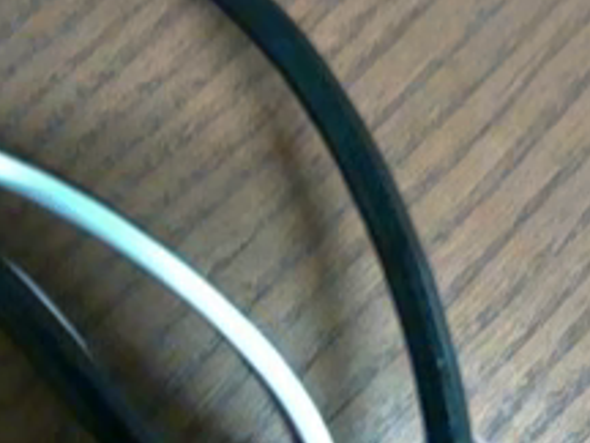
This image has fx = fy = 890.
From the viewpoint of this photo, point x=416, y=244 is 10.6 cm away.
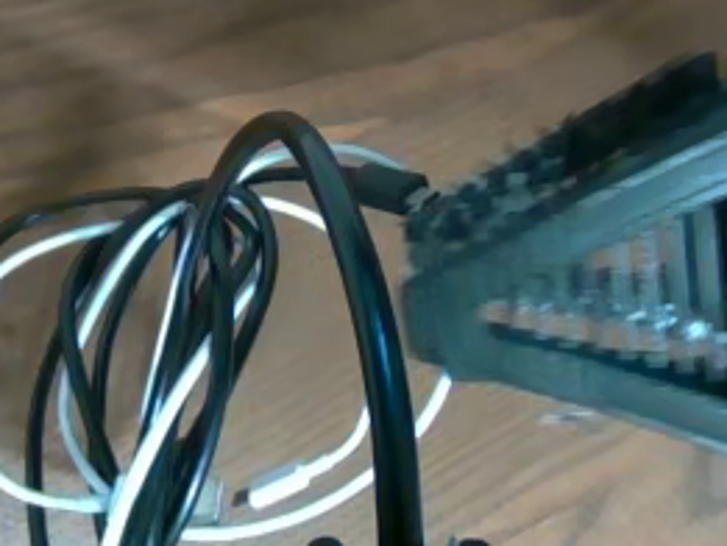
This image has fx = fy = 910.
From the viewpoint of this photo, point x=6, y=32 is 31.1 cm away.
